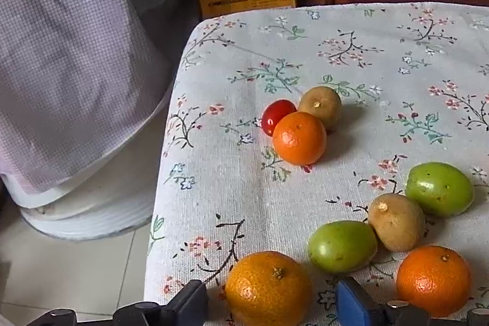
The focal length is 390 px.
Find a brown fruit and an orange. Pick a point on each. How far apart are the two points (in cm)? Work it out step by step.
Brown fruit: pixel (321, 100), depth ≈ 22.5 cm
Orange: pixel (434, 277), depth ≈ 14.5 cm
Gap in the image plane ≈ 9.6 cm
Depth gap = 22.5 - 14.5 = 8.0 cm
Straight-line distance = √(gap in the image plane² + depth gap²) = √(9.6² + 8.0²) = 12.5 cm
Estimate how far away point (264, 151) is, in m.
0.228
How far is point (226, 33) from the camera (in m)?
0.315
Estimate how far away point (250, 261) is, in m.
0.153
